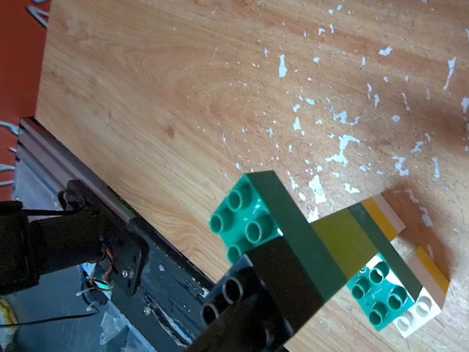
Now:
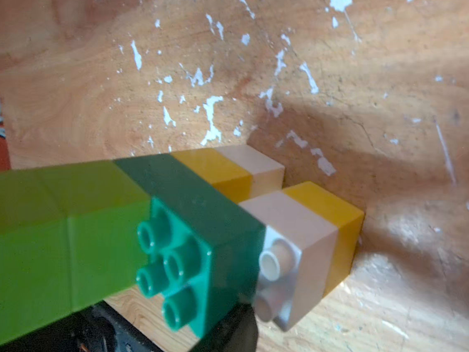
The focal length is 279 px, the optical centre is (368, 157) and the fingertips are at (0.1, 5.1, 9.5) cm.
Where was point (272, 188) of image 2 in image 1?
[398, 230]
